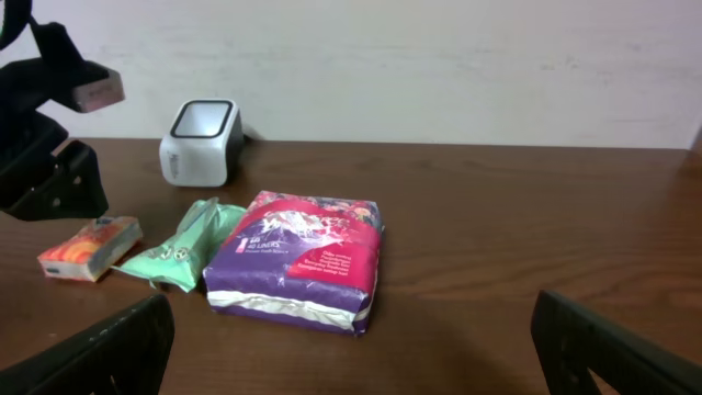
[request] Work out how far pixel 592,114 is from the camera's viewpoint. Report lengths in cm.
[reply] about 56.0 cm
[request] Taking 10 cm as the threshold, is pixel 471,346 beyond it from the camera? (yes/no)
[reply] yes
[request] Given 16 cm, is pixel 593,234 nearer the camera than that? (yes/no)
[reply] no
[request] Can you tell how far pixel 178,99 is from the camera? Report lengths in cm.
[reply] about 58.3 cm
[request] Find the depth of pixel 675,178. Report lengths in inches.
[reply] about 19.6 in
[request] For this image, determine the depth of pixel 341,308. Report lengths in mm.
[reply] about 256 mm
